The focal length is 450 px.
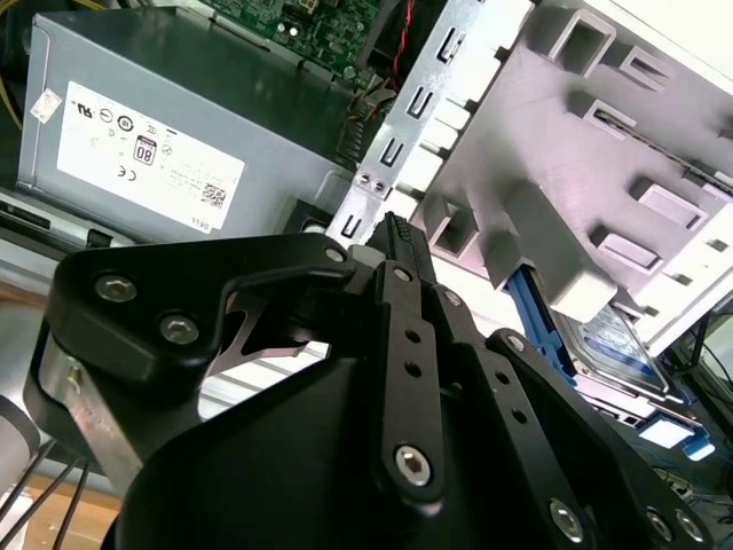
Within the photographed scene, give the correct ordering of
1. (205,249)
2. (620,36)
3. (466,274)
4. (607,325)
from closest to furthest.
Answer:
(205,249) → (620,36) → (607,325) → (466,274)

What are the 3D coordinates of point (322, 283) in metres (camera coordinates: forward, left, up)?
(0.106, 0.010, -0.003)

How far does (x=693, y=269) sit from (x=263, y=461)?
1.483ft

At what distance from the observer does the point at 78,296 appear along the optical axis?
0.070 meters

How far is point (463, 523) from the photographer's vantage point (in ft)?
0.217

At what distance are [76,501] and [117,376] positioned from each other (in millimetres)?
495

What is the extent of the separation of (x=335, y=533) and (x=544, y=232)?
0.275 metres

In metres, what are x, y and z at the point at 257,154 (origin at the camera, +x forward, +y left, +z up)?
(0.197, 0.047, 0.051)

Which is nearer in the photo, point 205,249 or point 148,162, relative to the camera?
point 205,249

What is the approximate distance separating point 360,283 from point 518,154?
0.891ft

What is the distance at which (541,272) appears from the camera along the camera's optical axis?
27.6cm

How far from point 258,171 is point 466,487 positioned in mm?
164

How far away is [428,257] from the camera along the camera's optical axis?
14.4 centimetres

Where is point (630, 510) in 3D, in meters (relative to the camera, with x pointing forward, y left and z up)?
(0.077, -0.045, -0.041)

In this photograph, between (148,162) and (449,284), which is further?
(449,284)

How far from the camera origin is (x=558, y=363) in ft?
0.872

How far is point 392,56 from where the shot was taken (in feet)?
0.569

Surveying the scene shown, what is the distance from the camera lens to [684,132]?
1.072 feet

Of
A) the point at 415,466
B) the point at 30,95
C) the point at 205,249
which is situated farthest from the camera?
the point at 30,95

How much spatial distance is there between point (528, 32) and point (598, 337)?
0.210 m

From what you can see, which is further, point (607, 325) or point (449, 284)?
point (449, 284)

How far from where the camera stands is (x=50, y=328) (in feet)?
0.243

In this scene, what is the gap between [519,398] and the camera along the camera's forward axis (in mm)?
89
